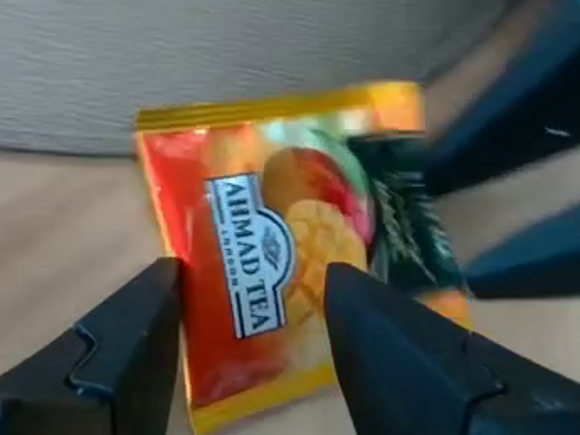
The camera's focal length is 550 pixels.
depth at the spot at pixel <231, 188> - 11.2cm.
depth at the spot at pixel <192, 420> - 10.8cm.
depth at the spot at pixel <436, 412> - 7.1cm.
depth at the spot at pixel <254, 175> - 11.5cm.
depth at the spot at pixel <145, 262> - 10.7cm.
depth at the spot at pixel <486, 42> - 17.0cm.
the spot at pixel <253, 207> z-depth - 11.4cm.
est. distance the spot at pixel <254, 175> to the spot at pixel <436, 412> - 6.1cm.
